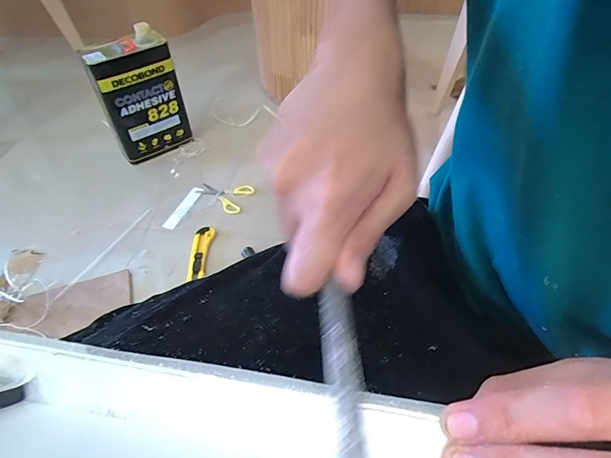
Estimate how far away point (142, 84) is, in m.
0.82
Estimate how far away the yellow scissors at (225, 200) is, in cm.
82.7
